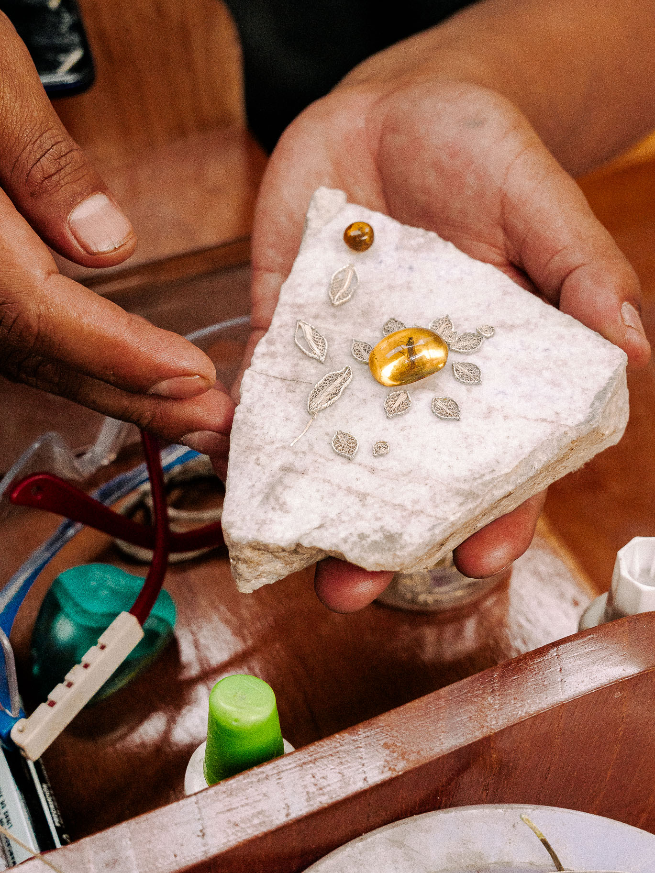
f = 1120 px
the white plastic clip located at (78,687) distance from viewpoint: 0.296 meters
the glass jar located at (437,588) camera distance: 0.342 meters
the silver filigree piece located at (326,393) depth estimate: 0.317 meters
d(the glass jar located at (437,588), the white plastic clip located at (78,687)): 0.111 meters
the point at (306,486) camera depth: 0.303 meters
